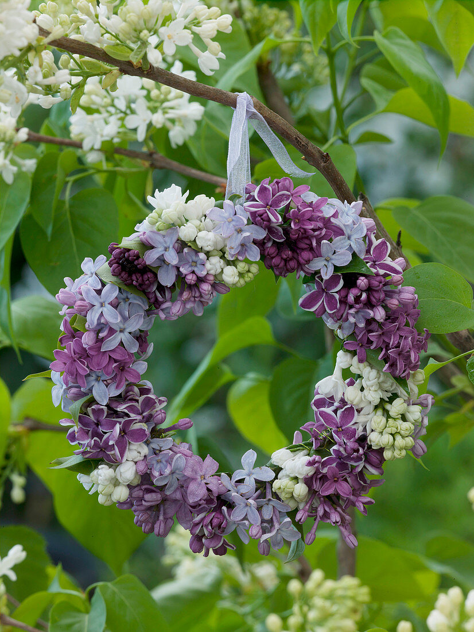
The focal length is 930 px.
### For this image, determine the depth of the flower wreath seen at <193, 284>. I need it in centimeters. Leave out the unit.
47.5

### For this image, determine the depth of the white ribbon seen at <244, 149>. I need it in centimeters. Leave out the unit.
50.3

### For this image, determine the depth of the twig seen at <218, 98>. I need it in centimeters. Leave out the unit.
48.4

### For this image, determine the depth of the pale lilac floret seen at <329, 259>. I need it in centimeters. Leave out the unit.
47.2

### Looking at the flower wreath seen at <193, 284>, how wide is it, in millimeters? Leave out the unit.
203

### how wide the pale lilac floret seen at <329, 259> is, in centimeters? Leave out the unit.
2.1

